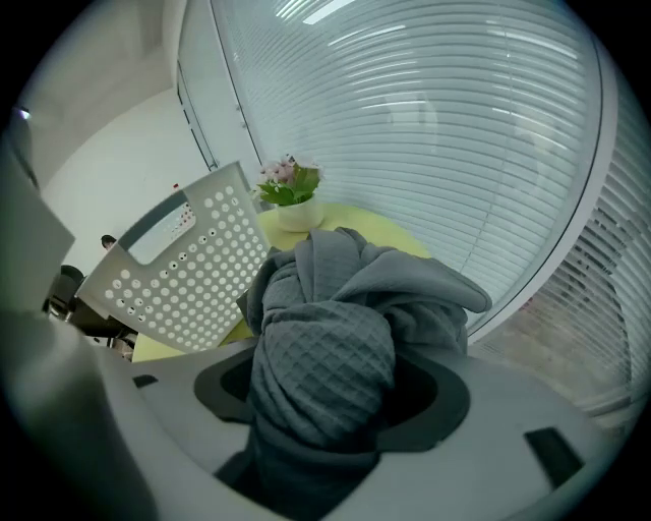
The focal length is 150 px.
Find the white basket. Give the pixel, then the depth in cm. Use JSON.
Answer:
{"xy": [187, 268], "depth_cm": 15.0}

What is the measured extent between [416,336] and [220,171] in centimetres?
23.8

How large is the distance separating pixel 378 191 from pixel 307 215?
0.694ft

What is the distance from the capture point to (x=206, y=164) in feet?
5.945

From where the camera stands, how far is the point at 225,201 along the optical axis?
0.547 feet

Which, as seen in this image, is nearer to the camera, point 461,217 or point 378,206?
point 461,217

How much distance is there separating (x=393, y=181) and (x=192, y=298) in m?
0.469

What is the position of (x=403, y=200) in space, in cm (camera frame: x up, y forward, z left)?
(15.6, 36.7, -20.5)

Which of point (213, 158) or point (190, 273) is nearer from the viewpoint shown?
point (190, 273)

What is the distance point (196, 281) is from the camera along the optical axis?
0.164 metres

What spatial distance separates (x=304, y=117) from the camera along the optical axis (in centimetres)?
38.6

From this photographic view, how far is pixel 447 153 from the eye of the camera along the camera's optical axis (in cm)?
22.0

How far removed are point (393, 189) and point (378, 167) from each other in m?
0.069

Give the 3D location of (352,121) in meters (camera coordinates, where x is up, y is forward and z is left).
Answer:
(0.350, 0.309, -0.068)

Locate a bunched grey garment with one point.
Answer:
(323, 304)

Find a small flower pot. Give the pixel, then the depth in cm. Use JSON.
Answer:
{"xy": [296, 203], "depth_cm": 37.2}

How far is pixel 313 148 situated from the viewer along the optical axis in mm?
453

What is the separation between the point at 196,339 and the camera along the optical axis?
0.577 feet

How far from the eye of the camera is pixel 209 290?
0.595 ft

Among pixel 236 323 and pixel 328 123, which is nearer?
pixel 236 323
